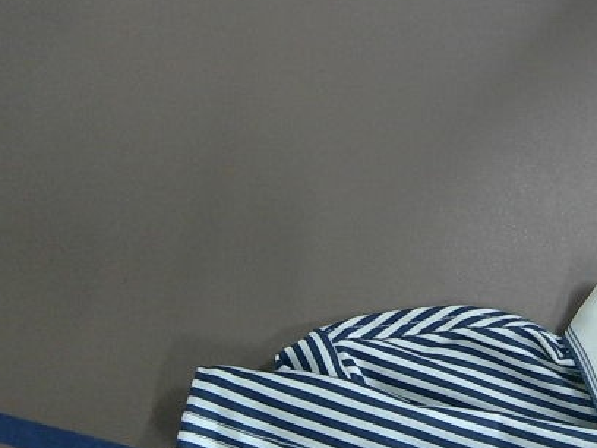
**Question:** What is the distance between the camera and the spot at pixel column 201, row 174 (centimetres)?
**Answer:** 31.2 cm

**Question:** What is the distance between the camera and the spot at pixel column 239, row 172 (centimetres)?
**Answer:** 31.4 cm

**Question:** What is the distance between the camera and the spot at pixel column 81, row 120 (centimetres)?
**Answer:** 31.2 cm

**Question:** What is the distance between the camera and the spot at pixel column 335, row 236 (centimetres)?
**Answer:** 31.1 cm

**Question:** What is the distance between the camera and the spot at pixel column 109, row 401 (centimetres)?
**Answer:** 27.7 cm

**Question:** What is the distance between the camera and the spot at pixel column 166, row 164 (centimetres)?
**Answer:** 31.1 cm

